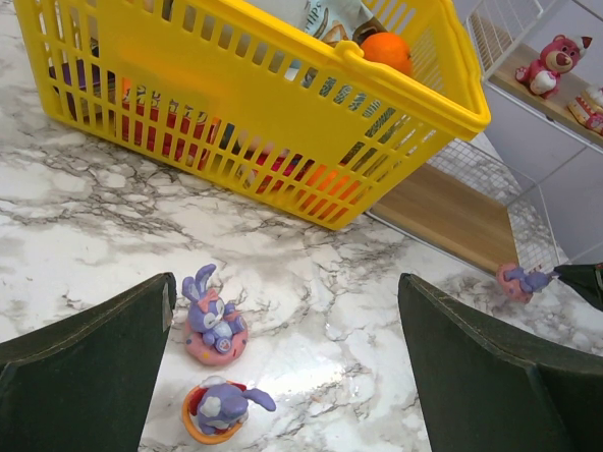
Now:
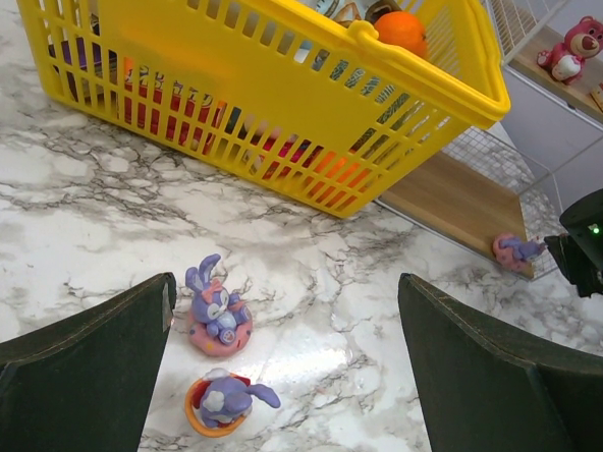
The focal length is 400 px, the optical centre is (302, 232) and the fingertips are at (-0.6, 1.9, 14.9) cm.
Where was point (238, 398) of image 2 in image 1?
[235, 402]
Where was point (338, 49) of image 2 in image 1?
[326, 67]
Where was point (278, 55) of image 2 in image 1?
[269, 73]
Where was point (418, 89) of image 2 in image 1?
[403, 103]
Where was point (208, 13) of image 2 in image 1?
[202, 35]
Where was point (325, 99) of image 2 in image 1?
[315, 114]
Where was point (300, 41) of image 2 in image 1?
[290, 60]
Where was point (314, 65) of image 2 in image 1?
[304, 83]
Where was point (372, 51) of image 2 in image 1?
[358, 69]
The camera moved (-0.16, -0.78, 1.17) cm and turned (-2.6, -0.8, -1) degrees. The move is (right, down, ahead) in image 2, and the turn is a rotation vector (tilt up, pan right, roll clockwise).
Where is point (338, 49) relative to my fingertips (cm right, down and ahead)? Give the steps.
Match in image 1: (326, 67)
Lens distortion: small
Corrected for the turn = (326, 67) rotated by (2.6, 0.8, 1) degrees = (335, 46)
Parallax in x = 335 − 338 = -3 px, too small to triangulate
Depth ≈ 31.3 cm
Right of the camera ≈ 2.9 cm
Down from the camera ≈ -14.5 cm
Offset = (right, down, depth) − fingertips = (2.9, -14.5, 31.3) − (-0.6, 1.9, 14.9) = (3.5, -16.4, 16.4) cm
Would the fingertips close on that exact spot? no
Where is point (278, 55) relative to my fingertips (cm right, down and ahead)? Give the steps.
Match in image 1: (269, 73)
Lens distortion: small
Corrected for the turn = (269, 73) rotated by (2.6, 0.8, 1) degrees = (277, 51)
Parallax in y = 51 − 55 = -4 px, too small to triangulate
Depth ≈ 33.4 cm
Right of the camera = (x − centre x) × depth ÷ focal length = (278 − 302) × 33.4 ÷ 400 = -2.0 cm
Down from the camera = (y − centre y) × depth ÷ focal length = (55 − 232) × 33.4 ÷ 400 = -14.8 cm
Offset = (right, down, depth) − fingertips = (-2.0, -14.8, 33.4) − (-0.6, 1.9, 14.9) = (-1.4, -16.7, 18.5) cm
Would the fingertips close on that exact spot? no
